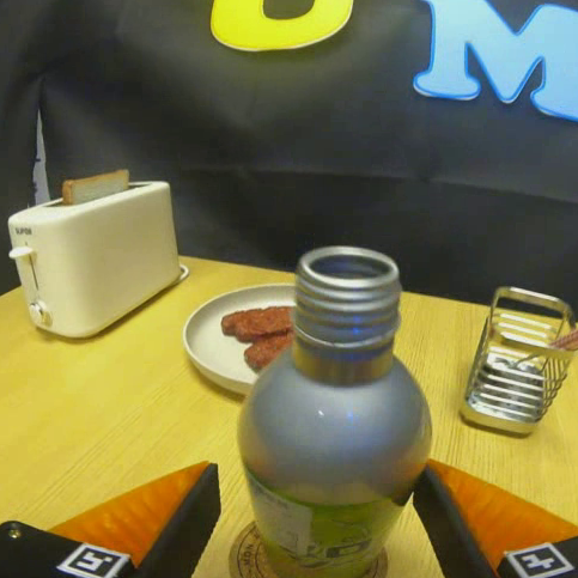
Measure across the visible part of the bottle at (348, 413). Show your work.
Real span ≈ 5.3 cm
Opposite edges: (238, 437), (423, 397)
Apparent span = √((423 − 238)² + (437 − 397)²) = 189 px
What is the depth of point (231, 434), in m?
0.283
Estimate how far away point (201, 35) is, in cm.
53.1
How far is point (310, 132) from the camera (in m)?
0.575
